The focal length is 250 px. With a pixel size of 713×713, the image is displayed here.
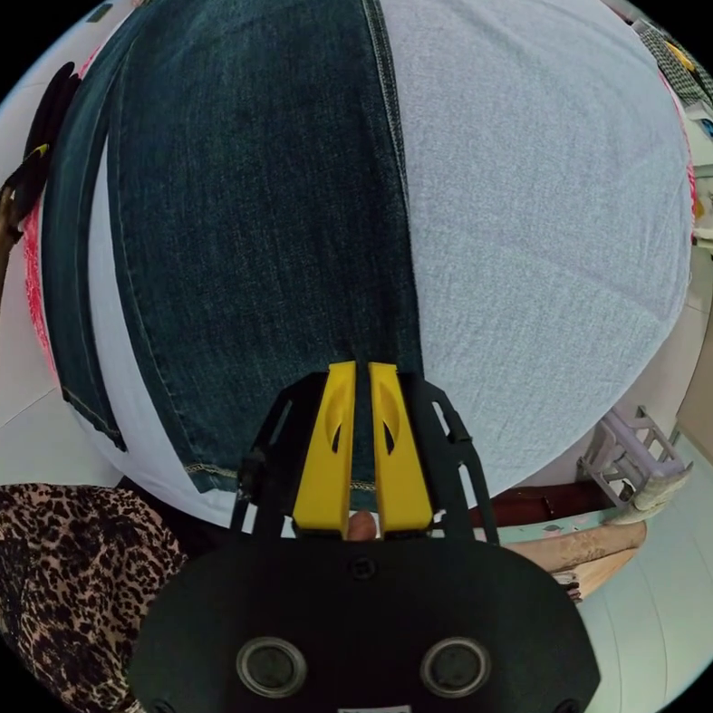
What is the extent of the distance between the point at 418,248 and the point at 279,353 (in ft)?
0.37

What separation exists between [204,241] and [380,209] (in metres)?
0.12

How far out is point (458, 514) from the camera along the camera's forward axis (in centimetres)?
5.6

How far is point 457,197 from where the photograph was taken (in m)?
0.12

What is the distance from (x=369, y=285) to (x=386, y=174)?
64 mm

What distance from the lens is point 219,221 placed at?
0.481 feet

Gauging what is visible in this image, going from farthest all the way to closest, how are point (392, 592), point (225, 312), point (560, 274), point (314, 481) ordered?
point (225, 312) → point (560, 274) → point (314, 481) → point (392, 592)

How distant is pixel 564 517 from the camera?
866 mm

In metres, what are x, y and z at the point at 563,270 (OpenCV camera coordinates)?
(0.126, -0.056, 0.118)

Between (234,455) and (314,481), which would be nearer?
(314,481)

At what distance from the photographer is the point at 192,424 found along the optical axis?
218 millimetres

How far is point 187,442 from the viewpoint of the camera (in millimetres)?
227

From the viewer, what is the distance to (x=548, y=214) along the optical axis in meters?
0.11

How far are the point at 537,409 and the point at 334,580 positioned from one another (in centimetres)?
17.9

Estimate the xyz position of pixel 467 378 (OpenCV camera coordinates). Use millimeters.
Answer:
(74, 14, 156)

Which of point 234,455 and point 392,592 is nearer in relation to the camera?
point 392,592

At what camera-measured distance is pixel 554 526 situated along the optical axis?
0.78 metres

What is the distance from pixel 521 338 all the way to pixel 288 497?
155 millimetres

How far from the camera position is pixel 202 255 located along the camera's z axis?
0.516ft

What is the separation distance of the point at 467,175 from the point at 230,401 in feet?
0.77

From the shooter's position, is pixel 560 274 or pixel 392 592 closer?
pixel 392 592

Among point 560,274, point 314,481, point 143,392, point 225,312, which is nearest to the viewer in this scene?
point 314,481

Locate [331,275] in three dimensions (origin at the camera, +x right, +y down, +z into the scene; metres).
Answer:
(-0.015, -0.049, 0.147)
